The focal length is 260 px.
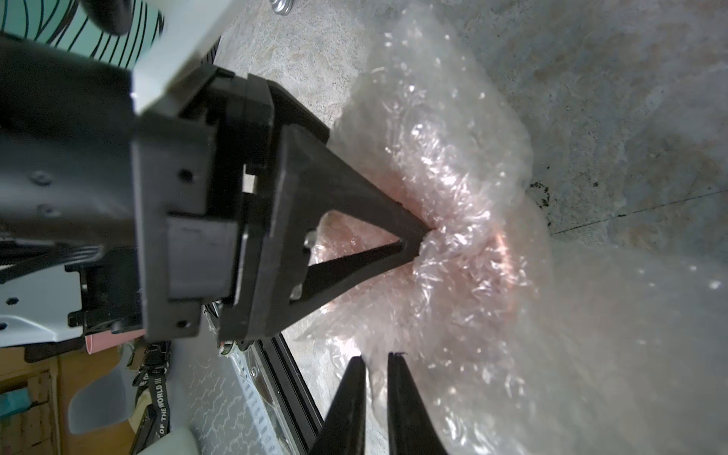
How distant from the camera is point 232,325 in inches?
3.27

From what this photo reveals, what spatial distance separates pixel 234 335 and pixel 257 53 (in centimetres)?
36.3

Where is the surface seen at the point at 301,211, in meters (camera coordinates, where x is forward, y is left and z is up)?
(0.074, 0.019, 0.004)

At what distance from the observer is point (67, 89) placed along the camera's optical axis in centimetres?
6.7

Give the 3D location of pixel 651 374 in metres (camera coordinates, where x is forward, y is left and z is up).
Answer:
(0.130, -0.144, -0.071)

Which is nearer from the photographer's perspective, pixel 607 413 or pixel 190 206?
pixel 190 206

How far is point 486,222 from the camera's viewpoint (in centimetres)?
9.2

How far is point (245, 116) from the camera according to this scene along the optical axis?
84 millimetres

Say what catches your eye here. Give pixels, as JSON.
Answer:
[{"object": "salmon-orange mug", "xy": [465, 252]}]

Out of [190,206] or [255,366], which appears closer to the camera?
[190,206]

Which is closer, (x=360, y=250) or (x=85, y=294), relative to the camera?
(x=360, y=250)

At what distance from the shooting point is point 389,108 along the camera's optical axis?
0.096 m

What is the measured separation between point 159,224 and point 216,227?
0.012 m

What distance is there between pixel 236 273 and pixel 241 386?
0.371 metres

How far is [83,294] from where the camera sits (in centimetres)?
25.3

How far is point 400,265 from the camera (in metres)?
0.128

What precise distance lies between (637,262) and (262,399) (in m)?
0.386

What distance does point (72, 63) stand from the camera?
2.74 inches
